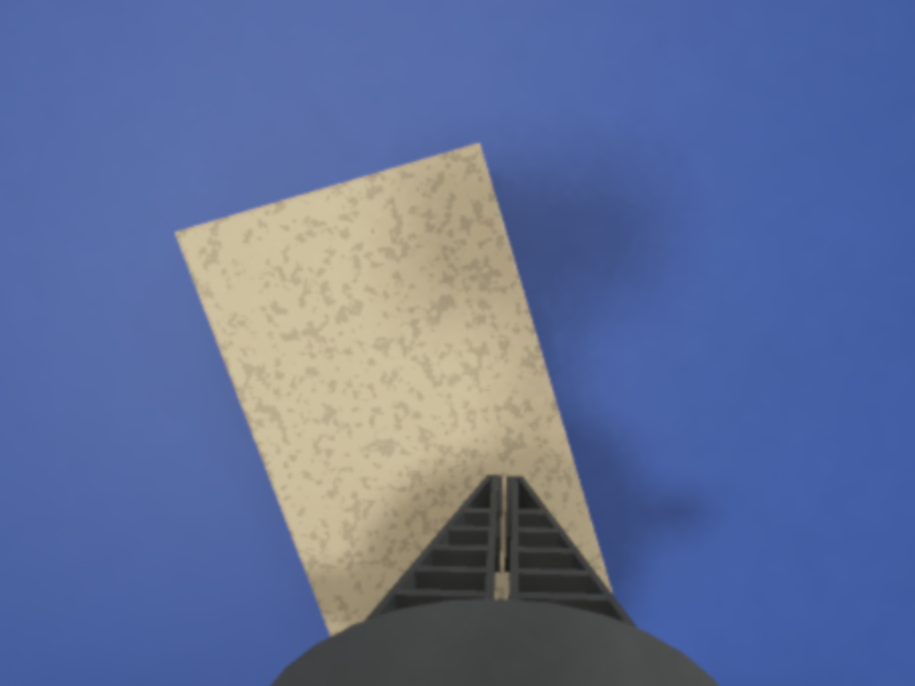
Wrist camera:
Query: Estimate how far the surface at (820, 431) sits to the left or right of the gripper tips.
Result: 0.12 metres to the right.
Query: Estimate how far the box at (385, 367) sits to the left or right of the gripper tips.
Result: 0.03 metres to the left.
Query: Estimate how far the surface at (146, 192) sits to the left or right of the gripper tips.
Result: 0.11 metres to the left.
Query: Estimate how far the surface at (290, 280) sits to the left or right of the gripper tips.
Result: 0.05 metres to the left.
Query: How much further along its pointing direction must the tool tip go to reach the level of the box?
Result: 0.01 metres.
Query: Looking at the wrist feed, should the fingers be moved up or down to point at the box?
Result: Up.
Query: What's the image-vertical offset of the surface at (290, 280) from the gripper's line in the wrist camera?
Result: 0.05 metres up.
Query: how far do I still have to push forward to be even with the surface at (146, 192)
Result: 0.07 metres.
